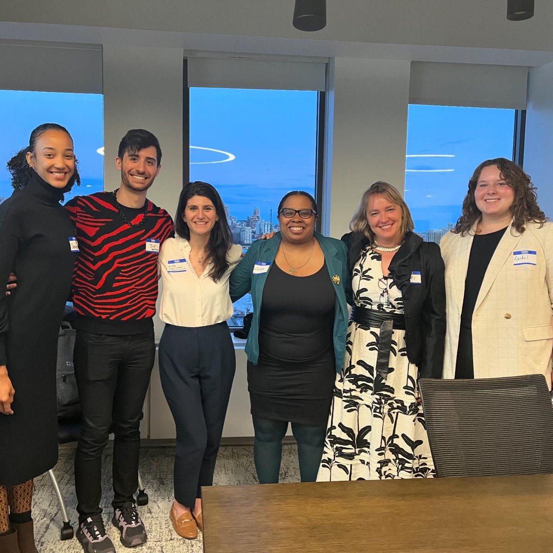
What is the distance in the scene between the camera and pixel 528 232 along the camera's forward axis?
2367 mm

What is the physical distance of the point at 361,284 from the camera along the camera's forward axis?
7.89 ft

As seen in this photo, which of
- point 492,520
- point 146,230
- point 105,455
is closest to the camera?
point 492,520

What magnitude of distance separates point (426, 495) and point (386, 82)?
3.12 metres

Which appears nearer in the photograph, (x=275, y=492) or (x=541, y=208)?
(x=275, y=492)

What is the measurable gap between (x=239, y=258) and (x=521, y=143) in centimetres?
287

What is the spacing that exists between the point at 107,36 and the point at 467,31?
7.64 feet

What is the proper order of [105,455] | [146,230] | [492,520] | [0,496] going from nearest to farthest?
1. [492,520]
2. [0,496]
3. [146,230]
4. [105,455]

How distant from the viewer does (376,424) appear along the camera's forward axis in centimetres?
238

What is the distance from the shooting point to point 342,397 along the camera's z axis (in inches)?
96.6

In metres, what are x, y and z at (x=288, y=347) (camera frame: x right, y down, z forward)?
(0.06, 0.33, 2.41)

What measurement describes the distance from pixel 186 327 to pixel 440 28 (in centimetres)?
257

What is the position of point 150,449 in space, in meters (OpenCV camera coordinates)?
(-0.89, 1.22, 3.67)

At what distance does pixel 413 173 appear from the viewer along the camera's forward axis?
4.09 metres

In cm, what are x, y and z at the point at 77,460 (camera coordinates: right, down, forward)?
(-95, 88, 247)

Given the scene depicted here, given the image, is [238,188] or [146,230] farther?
[238,188]

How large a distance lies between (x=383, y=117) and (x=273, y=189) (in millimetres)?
951

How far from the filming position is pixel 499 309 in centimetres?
238

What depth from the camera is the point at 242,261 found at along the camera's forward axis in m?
2.60

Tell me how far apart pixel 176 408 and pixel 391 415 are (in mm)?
1028

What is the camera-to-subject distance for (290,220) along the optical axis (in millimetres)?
2434

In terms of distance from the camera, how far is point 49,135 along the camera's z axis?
7.00ft

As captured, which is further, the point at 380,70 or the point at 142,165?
the point at 380,70
